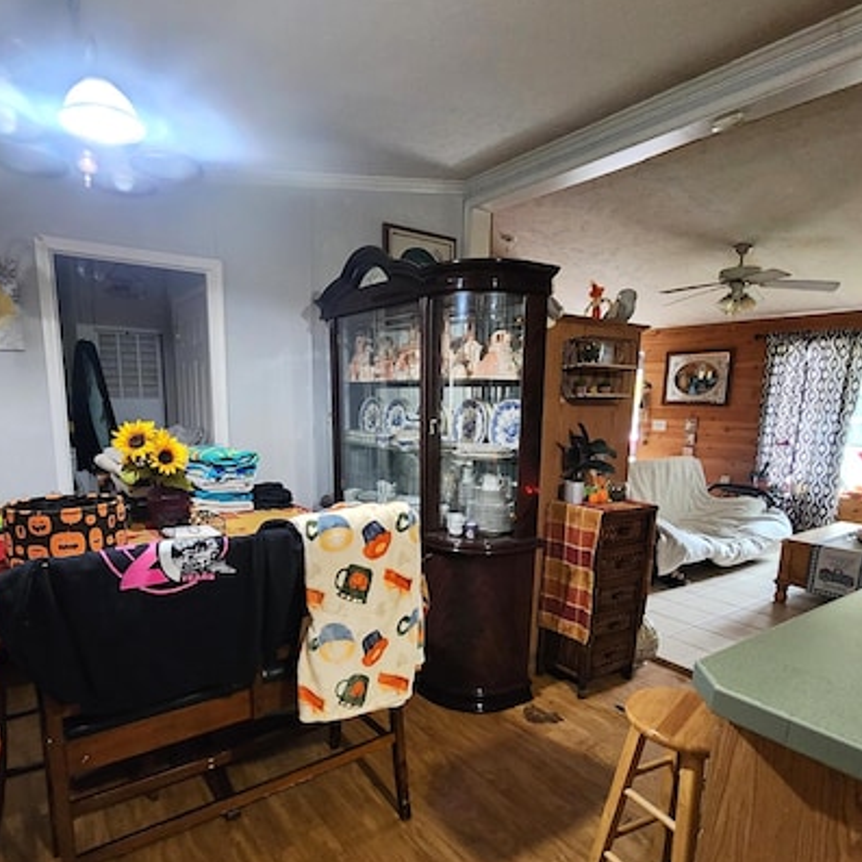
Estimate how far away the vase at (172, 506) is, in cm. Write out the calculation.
Endpoints: (147, 505), (192, 505)
Physical span ≈ 14.8 cm
Span in the image = 192 − 147 = 45 px
Focal length ≈ 570 px
Distance from the camera = focal length × physical span ÷ span in the image = 570 × 14.8 ÷ 45 = 187.5 cm
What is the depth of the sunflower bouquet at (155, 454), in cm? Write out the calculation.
Endpoints: (110, 449), (189, 449)
Physical span ≈ 24.7 cm
Span in the image = 189 − 110 = 79 px
Distance from the camera = focal length × physical span ÷ span in the image = 570 × 24.7 ÷ 79 = 178.2 cm
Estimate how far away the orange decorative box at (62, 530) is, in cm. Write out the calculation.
Endpoints: (3, 534), (127, 515)
Physical span ≈ 33.5 cm
Span in the image = √((127 − 3)² + (534 − 515)²) = 125 px
Distance from the camera = focal length × physical span ÷ span in the image = 570 × 33.5 ÷ 125 = 152.8 cm
